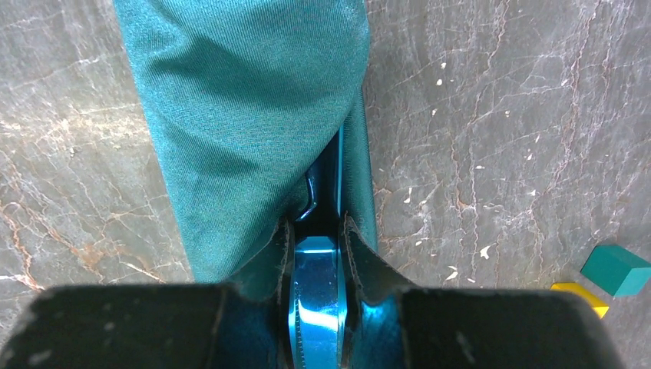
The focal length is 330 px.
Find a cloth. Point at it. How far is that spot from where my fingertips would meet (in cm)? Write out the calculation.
Where the fingertips would meet: at (320, 223), depth ≈ 15.0 cm
Cloth: at (249, 65), depth ≈ 10.8 cm
Forward = object depth - fingertip depth = 10.8 - 15.0 = -4.2 cm
Right of the fingertips ≈ -2.2 cm
Down from the fingertips ≈ -5.6 cm
Total distance = √(forward² + right² + down²) = √((-4.2)² + (-2.2)² + (-5.6)²) = 7.3 cm
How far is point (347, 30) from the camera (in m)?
0.111
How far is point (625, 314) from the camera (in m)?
0.295
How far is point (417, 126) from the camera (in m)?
0.157
